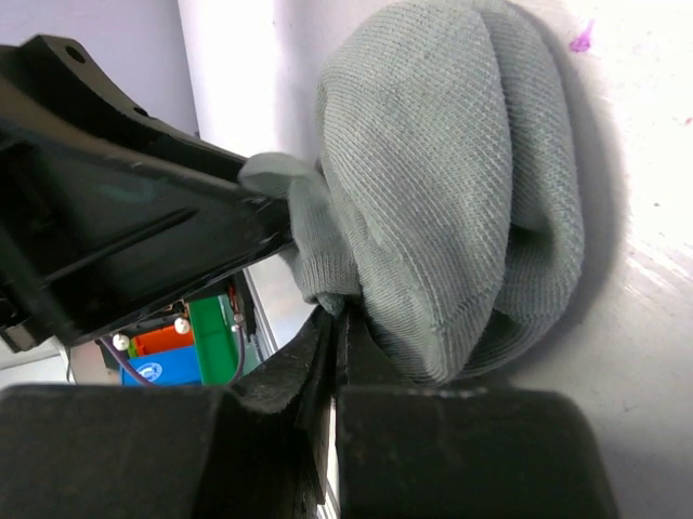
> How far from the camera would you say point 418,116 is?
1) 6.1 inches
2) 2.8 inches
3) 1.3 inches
2)
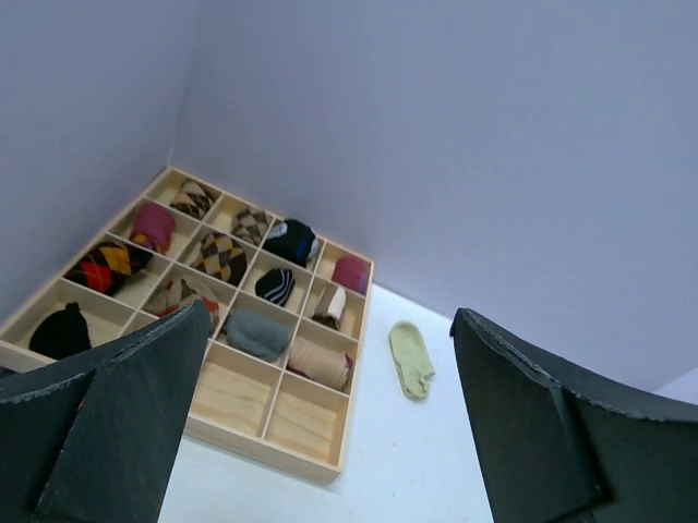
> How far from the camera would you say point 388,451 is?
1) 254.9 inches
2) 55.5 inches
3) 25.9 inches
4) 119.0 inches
3)
